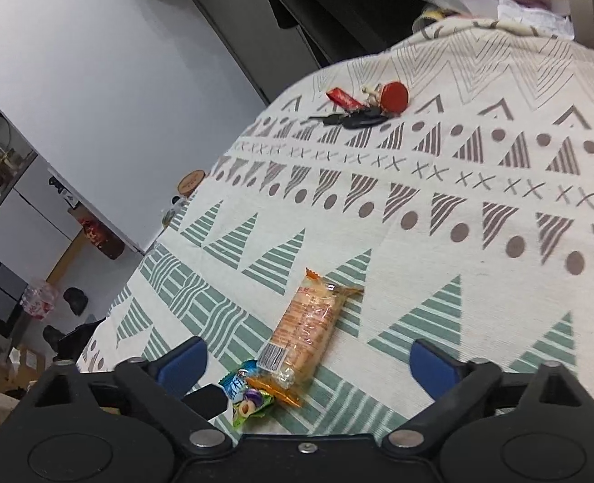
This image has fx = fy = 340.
Is the spot at pixel [315, 66] nearer to the point the photo was taken from than the dark red bottle located at [100, 233]? (Y/N)
Y

How distant is the dark red bottle located at [100, 233] from the white wall located at [84, 50]? Reply in plain English.
My estimate is 0.923 metres.

In this picture, how far from the camera is the spot at pixel [526, 183]? Reply in plain English.
Depth: 0.221 metres.

need distance the spot at pixel [528, 136] to the spot at pixel [315, 66]
Reply in plain English.
Around 1.122 metres, point to point.

